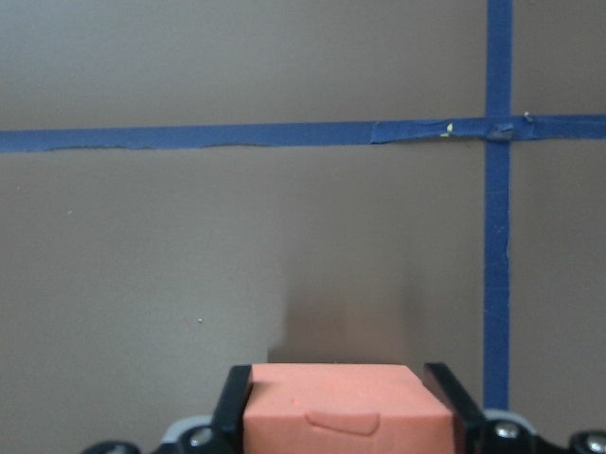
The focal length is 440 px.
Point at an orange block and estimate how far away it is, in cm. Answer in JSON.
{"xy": [306, 409], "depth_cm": 12.3}
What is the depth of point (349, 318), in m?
0.181
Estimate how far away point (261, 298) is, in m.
0.185
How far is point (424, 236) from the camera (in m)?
0.179
